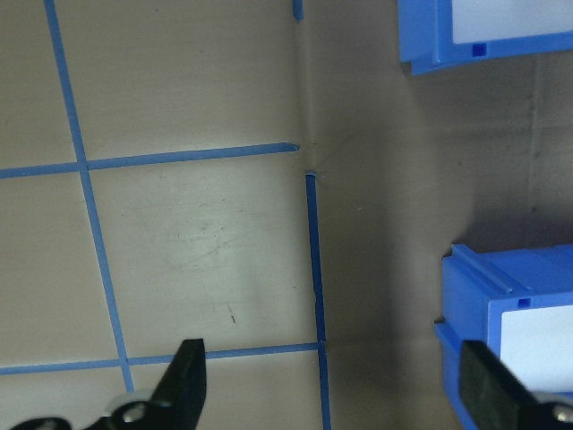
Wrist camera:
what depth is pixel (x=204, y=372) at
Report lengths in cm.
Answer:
roughly 14.2 cm
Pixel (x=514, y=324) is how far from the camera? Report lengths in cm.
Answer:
roughly 45.7 cm
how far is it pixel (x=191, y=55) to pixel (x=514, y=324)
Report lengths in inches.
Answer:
roughly 17.7 in
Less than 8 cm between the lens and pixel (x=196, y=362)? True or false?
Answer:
false
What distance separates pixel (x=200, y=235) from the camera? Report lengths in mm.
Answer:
roughly 463 mm
